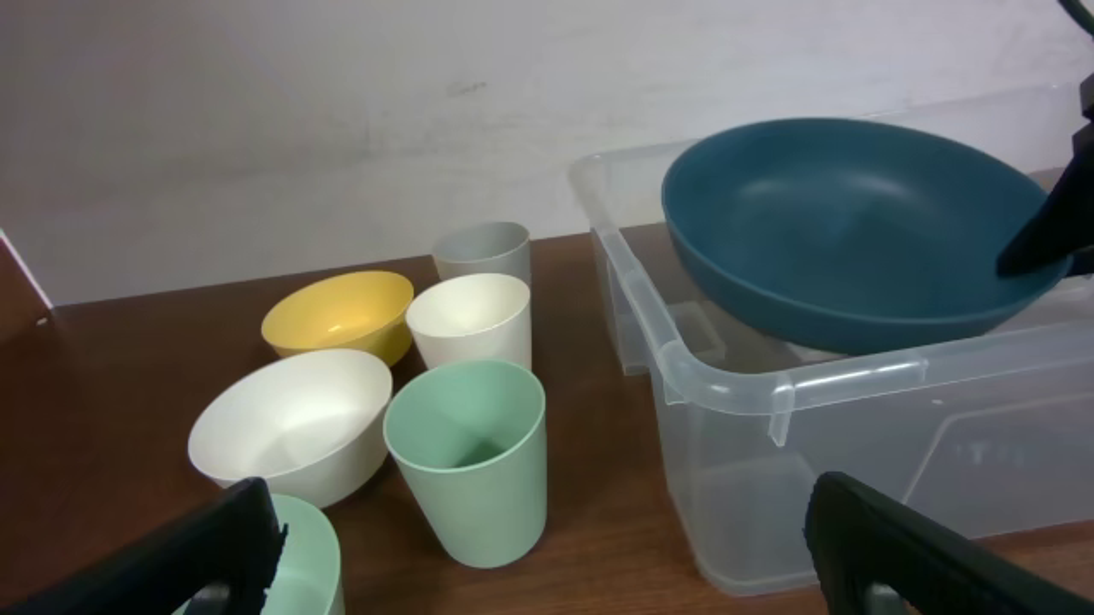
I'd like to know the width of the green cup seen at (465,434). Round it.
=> I'd estimate 6 centimetres.
